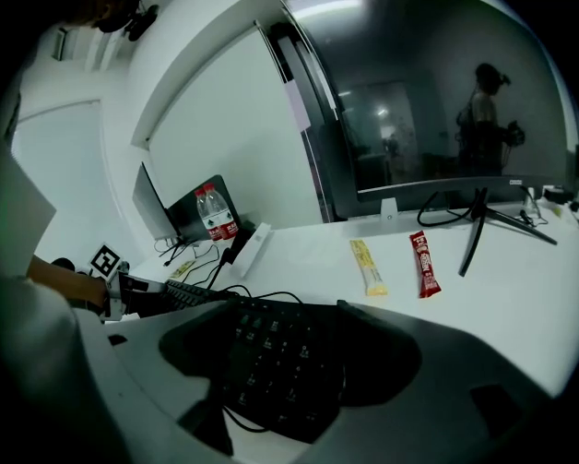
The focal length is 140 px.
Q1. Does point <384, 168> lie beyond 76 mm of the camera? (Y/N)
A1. Y

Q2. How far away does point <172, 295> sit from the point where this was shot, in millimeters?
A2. 225 mm

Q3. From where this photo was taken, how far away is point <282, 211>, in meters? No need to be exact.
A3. 0.65 m

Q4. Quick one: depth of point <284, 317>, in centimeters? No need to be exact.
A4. 14 cm

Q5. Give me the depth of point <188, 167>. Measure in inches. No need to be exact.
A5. 28 in

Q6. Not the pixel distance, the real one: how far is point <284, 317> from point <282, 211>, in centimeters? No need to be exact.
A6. 54 cm

